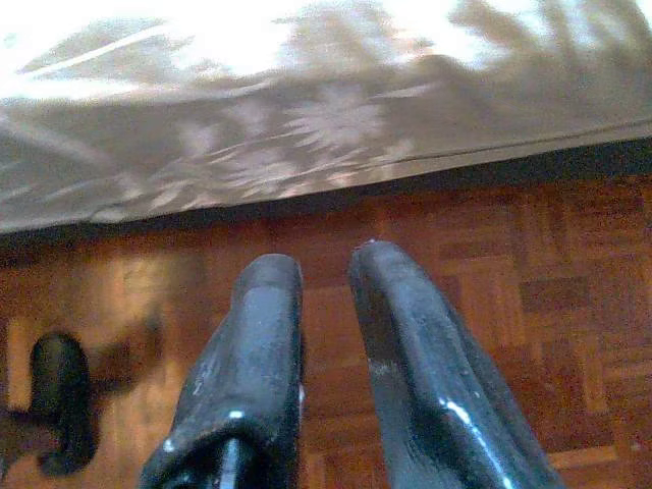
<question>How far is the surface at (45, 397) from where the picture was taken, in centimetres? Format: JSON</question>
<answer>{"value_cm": 63.3}</answer>
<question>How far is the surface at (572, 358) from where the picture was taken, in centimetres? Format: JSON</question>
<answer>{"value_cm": 73.5}</answer>
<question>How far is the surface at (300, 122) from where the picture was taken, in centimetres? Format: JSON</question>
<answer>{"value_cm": 35.1}</answer>
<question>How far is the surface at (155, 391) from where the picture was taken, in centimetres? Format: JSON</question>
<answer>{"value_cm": 66.4}</answer>
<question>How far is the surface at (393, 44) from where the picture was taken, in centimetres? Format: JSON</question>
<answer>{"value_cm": 28.6}</answer>
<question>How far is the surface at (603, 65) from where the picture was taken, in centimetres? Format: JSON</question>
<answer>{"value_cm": 32.3}</answer>
